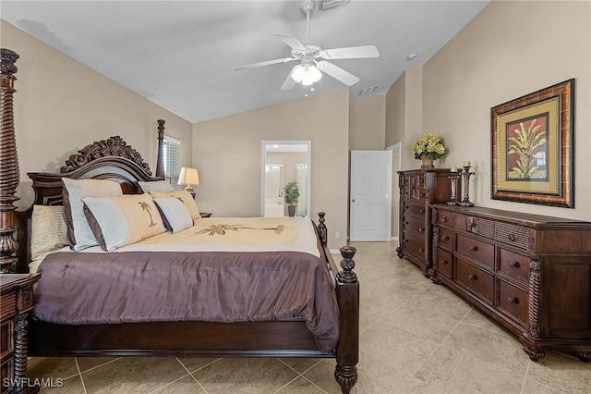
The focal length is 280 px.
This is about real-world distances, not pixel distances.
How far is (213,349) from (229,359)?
1.24ft

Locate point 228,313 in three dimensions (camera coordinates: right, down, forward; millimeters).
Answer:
(-417, 722, 1767)

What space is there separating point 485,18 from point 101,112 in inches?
184

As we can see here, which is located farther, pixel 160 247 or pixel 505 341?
pixel 505 341

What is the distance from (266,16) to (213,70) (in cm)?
116

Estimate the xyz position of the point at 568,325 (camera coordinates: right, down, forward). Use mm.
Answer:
(2067, 969, 2148)

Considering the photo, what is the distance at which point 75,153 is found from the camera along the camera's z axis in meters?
2.75

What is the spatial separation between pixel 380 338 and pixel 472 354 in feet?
2.24

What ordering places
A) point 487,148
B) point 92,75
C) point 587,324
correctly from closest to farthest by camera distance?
point 587,324 → point 92,75 → point 487,148

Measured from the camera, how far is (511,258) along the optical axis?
2.47 metres

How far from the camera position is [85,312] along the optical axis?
177cm

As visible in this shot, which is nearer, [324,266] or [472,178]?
[324,266]

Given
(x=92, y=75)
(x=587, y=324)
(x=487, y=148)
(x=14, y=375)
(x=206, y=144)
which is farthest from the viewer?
(x=206, y=144)

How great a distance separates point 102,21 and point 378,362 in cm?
337

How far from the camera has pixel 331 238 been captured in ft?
18.3

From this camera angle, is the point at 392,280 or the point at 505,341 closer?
the point at 505,341

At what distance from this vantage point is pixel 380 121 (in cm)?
668

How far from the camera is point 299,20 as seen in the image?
2902 millimetres

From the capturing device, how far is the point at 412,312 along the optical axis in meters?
2.93

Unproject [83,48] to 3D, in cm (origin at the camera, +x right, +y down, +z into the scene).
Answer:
(-190, -133, 254)

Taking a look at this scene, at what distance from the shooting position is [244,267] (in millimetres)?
1813

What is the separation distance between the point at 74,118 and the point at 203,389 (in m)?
2.66

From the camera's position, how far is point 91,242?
2.08 metres
